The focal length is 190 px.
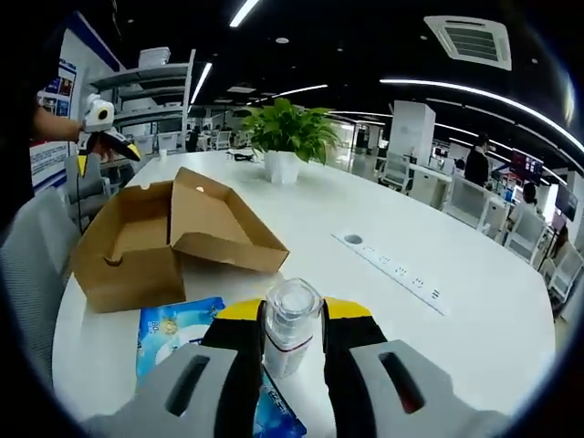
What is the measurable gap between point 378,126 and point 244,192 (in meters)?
6.214

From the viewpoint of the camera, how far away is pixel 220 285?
0.252 m

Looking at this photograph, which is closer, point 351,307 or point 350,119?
point 351,307

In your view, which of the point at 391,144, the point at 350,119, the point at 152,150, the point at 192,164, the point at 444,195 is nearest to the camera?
the point at 192,164

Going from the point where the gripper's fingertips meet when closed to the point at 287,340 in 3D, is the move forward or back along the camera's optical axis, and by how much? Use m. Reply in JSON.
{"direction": "back", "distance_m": 0.029}

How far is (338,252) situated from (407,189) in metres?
3.028

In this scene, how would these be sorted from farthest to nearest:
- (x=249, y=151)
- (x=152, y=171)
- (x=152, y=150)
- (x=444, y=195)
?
(x=444, y=195)
(x=152, y=150)
(x=249, y=151)
(x=152, y=171)

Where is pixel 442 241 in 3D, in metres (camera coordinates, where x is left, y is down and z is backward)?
(-0.423, 0.072, -0.422)

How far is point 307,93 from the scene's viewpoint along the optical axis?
17.846ft

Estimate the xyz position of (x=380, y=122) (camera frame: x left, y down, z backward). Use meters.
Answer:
(-2.837, -3.005, -5.217)

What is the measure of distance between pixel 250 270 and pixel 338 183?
0.659 m

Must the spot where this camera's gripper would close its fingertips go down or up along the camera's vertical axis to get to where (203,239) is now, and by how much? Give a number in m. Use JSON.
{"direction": "up", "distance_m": 0.031}

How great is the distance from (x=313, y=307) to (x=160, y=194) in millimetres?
445

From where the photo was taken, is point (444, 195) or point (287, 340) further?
point (444, 195)

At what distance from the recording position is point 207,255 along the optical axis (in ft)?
0.647

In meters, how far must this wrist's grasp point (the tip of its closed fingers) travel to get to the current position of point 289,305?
0.035

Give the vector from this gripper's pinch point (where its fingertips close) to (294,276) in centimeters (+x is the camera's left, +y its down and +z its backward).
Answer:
(0.9, 3.9, -16.0)

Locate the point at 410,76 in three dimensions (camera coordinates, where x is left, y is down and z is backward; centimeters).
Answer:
(-246.0, -293.3, -265.9)

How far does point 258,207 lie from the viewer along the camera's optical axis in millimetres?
519

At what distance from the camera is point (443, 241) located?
1.391 ft

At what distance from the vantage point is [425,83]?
2.479 m

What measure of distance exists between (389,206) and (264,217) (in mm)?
452

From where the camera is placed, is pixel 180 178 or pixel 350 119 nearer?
pixel 180 178

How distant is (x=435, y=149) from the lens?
15.723 feet

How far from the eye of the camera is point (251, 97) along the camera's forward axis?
571.2 cm

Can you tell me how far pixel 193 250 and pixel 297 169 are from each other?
0.637 metres

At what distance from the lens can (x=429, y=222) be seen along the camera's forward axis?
541 millimetres
